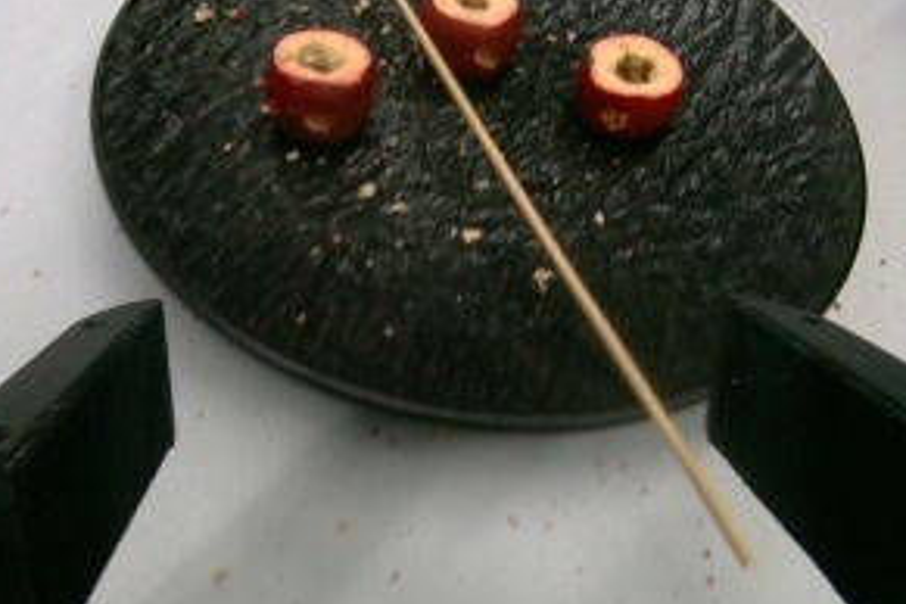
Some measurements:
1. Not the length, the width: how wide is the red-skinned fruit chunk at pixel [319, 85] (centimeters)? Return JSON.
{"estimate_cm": 2.9}
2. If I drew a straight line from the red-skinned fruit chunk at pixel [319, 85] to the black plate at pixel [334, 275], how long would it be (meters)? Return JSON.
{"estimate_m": 0.049}
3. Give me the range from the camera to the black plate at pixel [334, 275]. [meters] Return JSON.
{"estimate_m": 0.160}
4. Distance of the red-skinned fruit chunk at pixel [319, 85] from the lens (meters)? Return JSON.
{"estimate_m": 0.170}
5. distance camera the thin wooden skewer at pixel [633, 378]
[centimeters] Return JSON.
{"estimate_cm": 14.0}
